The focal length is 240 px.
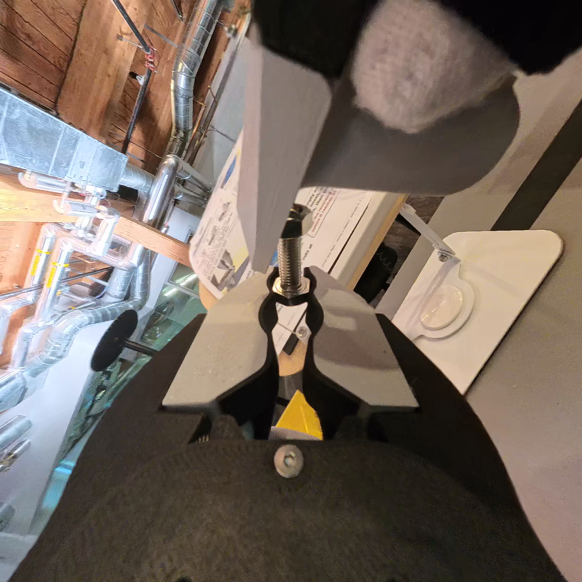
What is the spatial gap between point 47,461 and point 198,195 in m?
3.888

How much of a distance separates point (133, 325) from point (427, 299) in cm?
183.1

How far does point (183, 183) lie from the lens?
333.7cm

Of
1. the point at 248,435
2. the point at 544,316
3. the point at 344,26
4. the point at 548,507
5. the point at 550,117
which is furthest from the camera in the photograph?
the point at 550,117

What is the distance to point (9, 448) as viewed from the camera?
2783 millimetres

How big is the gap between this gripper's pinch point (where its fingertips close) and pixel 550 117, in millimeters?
425

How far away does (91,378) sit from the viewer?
2807 millimetres

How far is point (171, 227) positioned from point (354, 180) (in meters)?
4.126

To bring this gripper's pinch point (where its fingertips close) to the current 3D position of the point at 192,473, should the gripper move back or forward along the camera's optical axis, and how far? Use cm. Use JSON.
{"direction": "back", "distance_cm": 9.6}

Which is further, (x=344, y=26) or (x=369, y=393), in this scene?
(x=369, y=393)

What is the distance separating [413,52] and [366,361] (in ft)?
0.229

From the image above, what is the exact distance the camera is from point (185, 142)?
298.4 cm

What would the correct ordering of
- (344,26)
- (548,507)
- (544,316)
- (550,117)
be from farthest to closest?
(550,117), (544,316), (548,507), (344,26)

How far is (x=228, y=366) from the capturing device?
0.073m

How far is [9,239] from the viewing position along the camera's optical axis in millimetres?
2315

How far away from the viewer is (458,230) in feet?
1.222

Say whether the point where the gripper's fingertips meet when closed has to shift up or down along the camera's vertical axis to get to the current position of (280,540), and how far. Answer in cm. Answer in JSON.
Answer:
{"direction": "down", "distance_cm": 5.1}

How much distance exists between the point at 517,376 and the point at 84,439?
6.705 meters

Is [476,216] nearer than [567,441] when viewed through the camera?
No

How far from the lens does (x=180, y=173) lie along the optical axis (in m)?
2.759

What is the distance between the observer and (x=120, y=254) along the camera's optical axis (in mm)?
2678

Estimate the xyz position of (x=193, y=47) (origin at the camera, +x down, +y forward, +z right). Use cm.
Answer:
(-234.7, 235.3, -93.9)

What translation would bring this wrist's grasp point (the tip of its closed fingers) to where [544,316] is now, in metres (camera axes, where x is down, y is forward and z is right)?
(0.034, 0.081, 0.232)

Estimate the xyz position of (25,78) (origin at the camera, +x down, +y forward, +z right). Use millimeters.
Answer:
(-1607, 1850, -2008)

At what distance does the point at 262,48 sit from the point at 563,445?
11.36 inches

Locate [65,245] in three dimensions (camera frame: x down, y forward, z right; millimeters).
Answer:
(-396, 2132, -1967)

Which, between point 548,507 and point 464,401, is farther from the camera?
point 548,507
